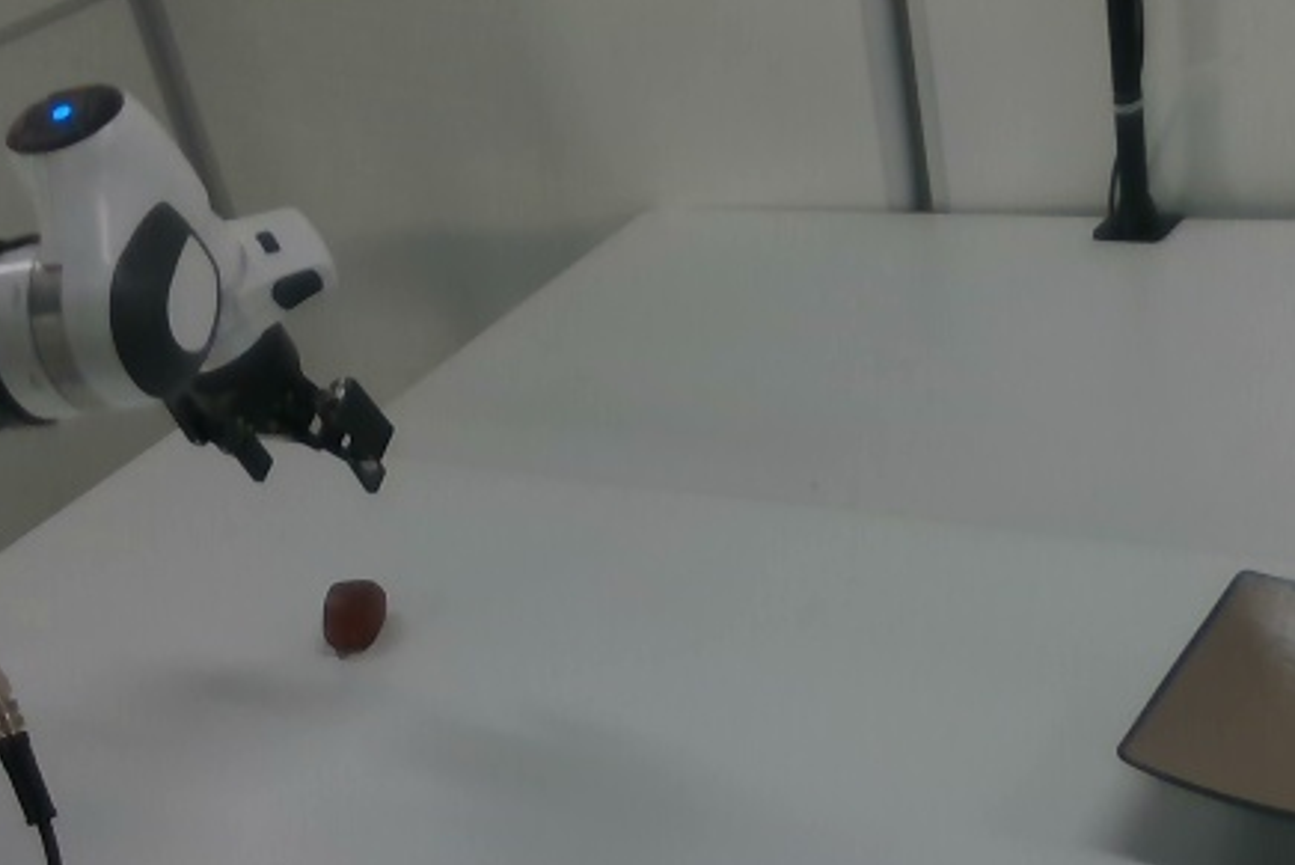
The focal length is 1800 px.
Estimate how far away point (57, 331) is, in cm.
99.1
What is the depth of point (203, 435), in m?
1.27
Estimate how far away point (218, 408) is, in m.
1.18
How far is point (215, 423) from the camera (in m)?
1.28
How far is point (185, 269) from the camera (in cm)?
102.1
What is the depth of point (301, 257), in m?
1.14
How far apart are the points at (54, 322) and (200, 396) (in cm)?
19.1
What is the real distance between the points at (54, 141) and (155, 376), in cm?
14.1
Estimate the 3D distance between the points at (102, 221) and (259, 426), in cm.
26.0
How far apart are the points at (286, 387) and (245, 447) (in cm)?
11.7
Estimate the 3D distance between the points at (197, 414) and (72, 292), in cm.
27.3
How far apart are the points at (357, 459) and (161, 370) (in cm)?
24.6
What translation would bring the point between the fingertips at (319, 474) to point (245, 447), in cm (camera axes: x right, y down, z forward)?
-4.9, -1.8, -1.6
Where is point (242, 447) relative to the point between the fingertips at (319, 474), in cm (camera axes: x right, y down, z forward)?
-5.1, -1.8, -1.8
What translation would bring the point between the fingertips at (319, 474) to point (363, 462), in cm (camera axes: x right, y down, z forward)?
4.2, -0.5, -4.5
